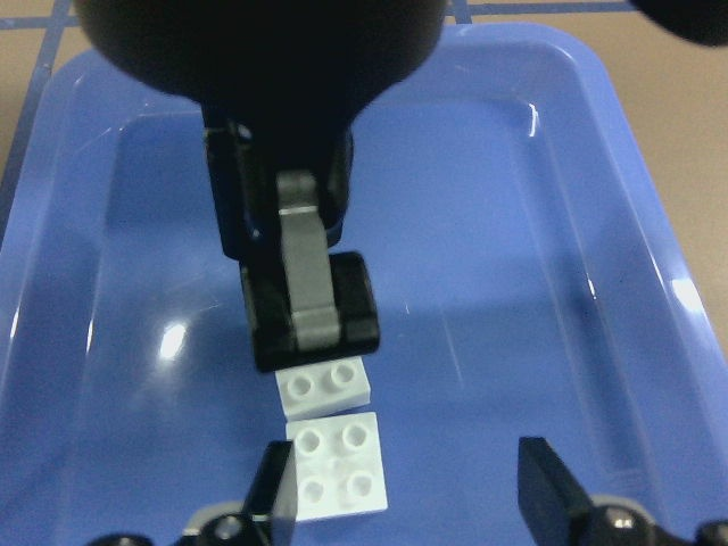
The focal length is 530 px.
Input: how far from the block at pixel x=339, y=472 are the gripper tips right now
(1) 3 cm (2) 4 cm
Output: (1)
